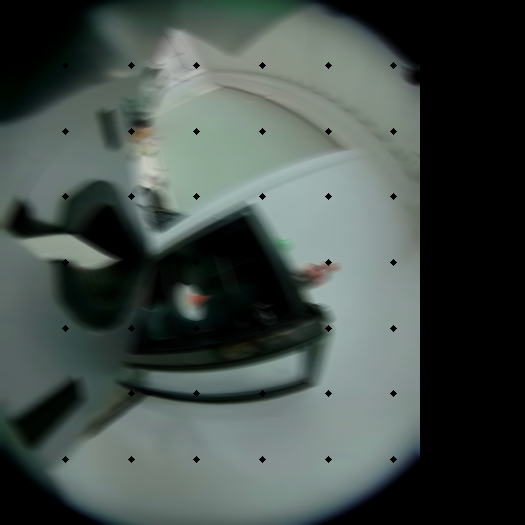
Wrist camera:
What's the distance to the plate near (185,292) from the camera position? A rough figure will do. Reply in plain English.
Looking through the camera, the plate near (185,292) is about 54 cm away.
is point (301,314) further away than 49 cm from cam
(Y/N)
N.
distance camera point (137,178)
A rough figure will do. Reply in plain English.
Relative to the camera, point (137,178) sits at a depth of 116 cm.
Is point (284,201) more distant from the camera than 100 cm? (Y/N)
N.
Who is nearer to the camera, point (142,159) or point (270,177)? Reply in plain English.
Measured from the camera, the closer of point (142,159) and point (270,177) is point (270,177).
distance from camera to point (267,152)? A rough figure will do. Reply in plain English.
The distance from the camera to point (267,152) is 79 cm.
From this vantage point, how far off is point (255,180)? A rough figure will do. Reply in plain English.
The camera is separated from point (255,180) by 76 cm.
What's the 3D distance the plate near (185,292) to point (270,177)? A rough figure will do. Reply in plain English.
Measured in 3D, the distance from the plate near (185,292) to point (270,177) is 93 cm.
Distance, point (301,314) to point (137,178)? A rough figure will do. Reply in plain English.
The distance separating point (301,314) and point (137,178) is roughly 178 cm.
